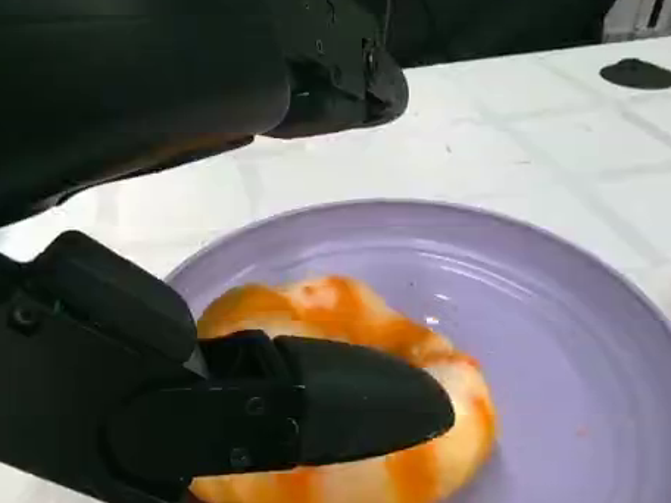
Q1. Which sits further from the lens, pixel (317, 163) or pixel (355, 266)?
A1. pixel (317, 163)

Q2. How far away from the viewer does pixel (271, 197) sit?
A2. 34.1 centimeters

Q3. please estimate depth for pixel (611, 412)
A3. 20.2 centimeters

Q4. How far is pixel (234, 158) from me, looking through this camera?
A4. 38.3 centimeters

